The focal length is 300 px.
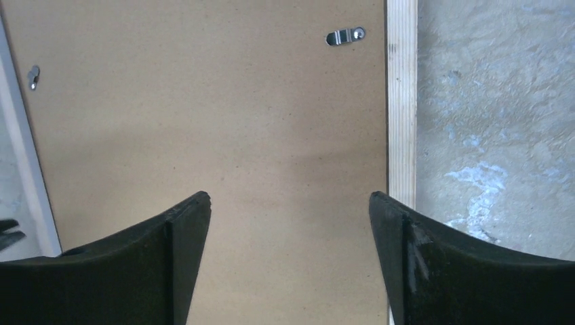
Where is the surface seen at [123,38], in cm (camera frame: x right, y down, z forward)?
(-13.1, -10.0, 22.5)

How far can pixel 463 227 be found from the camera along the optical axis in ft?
0.61

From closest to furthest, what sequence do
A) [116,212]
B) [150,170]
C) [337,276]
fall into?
[337,276] → [150,170] → [116,212]

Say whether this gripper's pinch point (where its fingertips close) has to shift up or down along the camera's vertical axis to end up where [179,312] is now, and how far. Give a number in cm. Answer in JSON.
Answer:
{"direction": "down", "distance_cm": 3.8}

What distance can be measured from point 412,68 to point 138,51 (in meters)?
0.20

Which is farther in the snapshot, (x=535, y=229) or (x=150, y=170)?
(x=150, y=170)

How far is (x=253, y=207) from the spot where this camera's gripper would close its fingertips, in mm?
84

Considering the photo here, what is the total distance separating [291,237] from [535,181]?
16.0 centimetres

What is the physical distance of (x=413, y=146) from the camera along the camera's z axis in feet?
0.61

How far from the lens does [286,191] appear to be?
8.52 inches

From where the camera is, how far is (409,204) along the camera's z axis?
0.19m

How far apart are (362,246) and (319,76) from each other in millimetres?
121

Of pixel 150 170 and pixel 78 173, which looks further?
pixel 78 173

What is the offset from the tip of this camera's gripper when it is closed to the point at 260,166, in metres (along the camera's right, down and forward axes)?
(-0.022, -0.016, 0.068)

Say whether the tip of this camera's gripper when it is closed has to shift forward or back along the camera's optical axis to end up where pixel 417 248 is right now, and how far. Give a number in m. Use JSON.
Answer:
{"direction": "back", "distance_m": 0.059}

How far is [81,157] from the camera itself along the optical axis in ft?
0.87

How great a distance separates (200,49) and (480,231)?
0.739ft

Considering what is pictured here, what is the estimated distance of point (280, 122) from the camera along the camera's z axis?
0.675 ft

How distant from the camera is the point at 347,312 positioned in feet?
0.74

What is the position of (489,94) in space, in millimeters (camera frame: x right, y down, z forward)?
(113, -42, 168)

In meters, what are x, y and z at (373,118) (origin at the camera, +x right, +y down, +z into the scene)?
(0.051, -0.031, 0.188)

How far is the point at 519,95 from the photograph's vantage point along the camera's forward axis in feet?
0.54

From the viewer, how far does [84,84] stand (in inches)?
9.66

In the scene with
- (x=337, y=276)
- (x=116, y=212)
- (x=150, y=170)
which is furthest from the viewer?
(x=116, y=212)

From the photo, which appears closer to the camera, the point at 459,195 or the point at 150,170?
the point at 459,195

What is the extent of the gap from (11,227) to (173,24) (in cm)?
23.8

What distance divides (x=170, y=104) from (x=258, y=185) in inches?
3.64
